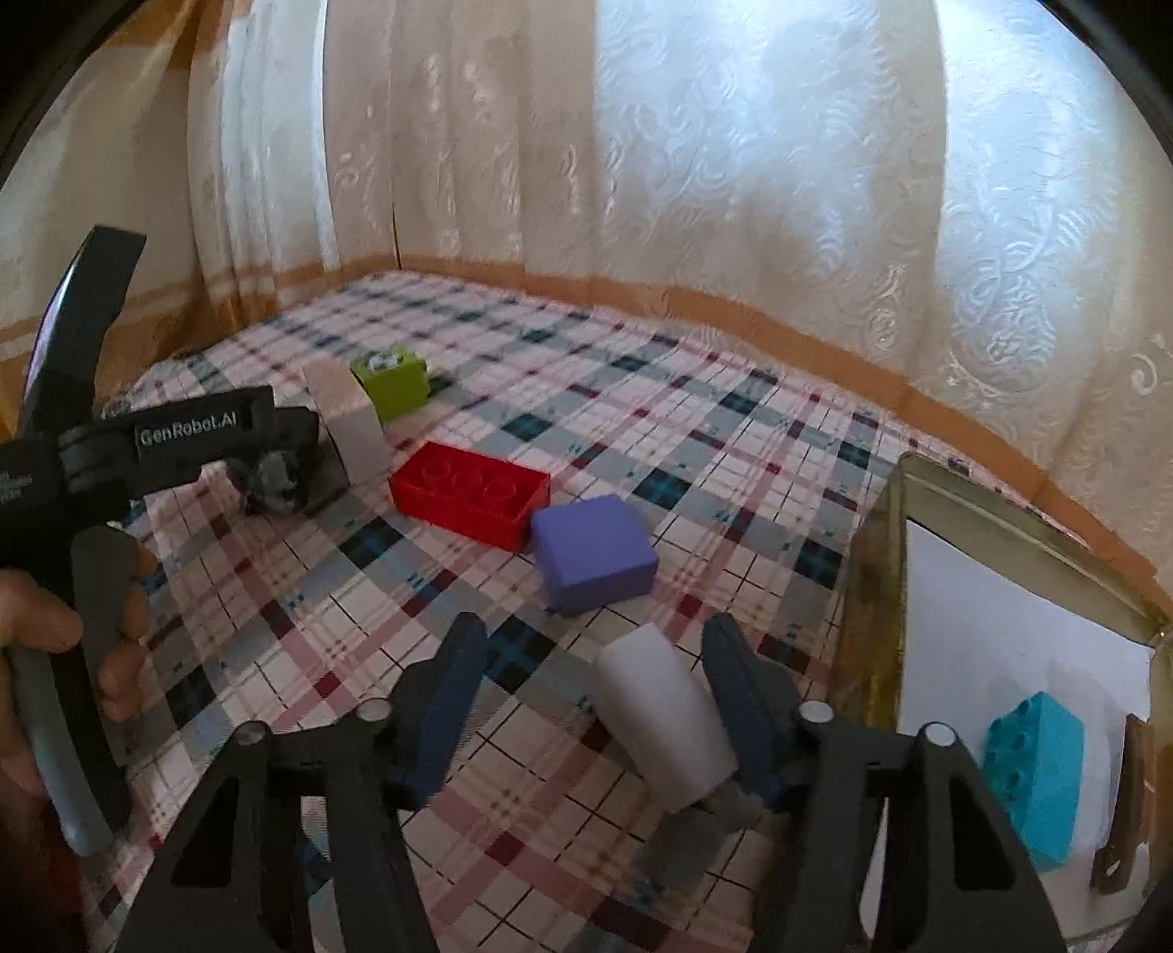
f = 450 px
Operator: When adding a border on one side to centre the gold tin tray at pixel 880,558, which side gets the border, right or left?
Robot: right
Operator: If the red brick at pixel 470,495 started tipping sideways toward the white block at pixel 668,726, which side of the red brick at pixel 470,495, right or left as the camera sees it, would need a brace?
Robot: right
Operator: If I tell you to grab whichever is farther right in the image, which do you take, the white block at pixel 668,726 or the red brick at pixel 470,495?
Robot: the white block
